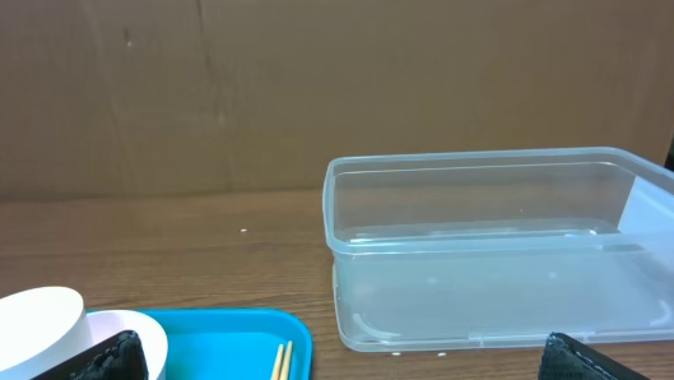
[request] Estimate the camera's range to the spot at pixel (252,61). In centimetres, please. Tell me briefly.
[reply] About 56.0 centimeters.
[request] How far does the spot at pixel (446,245) lie from the point of view of this shot? In centimetres, please. Tell me briefly.
[reply] Close to 28.2 centimeters.
[request] If you stretched a string from the spot at pixel (252,61) straight to the spot at pixel (610,115), how long would it be? In centimetres, please. Tell me briefly.
[reply] approx 51.5 centimeters
[request] Compute the norm of the vector from the spot at pixel (214,142) to the spot at pixel (431,336). In centimetres, please. Tell me briefly.
[reply] approx 42.3 centimeters
[request] I'm wondering how far the spot at pixel (422,213) is from the spot at pixel (446,245). In centimetres, please. Tell me briefly.
[reply] ~18.6 centimeters
[request] Given the spot at pixel (431,336) and the spot at pixel (51,93), return the one farther from the camera. Tell me briefly.
[reply] the spot at pixel (51,93)
